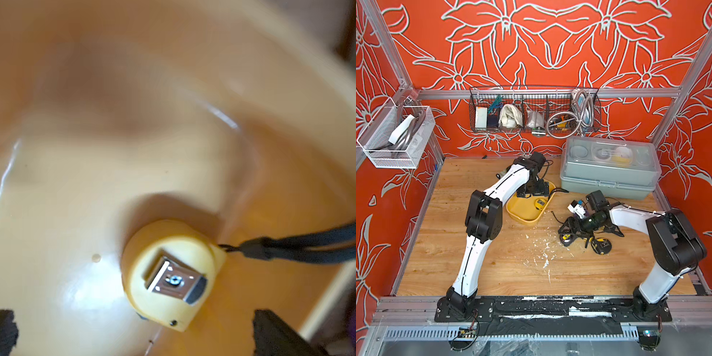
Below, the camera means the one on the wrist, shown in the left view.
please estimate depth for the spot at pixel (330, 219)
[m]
~0.131m
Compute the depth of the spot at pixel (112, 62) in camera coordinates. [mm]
~130mm
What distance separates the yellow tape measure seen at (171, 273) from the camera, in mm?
~142mm
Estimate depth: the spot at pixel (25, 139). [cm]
~12.1cm
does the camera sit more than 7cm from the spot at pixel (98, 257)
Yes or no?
yes
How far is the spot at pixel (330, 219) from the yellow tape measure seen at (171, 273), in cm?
~8.2cm
